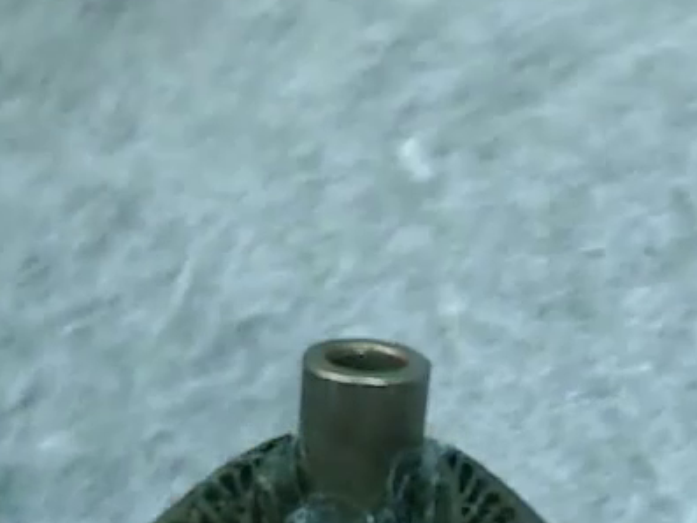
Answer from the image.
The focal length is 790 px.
How far off is the spot at pixel (415, 251) from whoever took this picture?
(A) 16.0 cm
(B) 8.2 cm
Answer: (A)
Please tell me the depth of the sleeve at (362, 408) as seen from the camera.
(A) 10.4 cm
(B) 22.1 cm
(C) 4.9 cm
(D) 2.3 cm
Answer: (A)
What's the z-distance of the spot at pixel (232, 511) from the camera?
(A) 26.9 cm
(B) 6.5 cm
(C) 10.4 cm
(D) 16.8 cm
Answer: (C)
the depth at the spot at pixel (197, 446)?
(A) 8.1 cm
(B) 16.6 cm
Answer: (B)
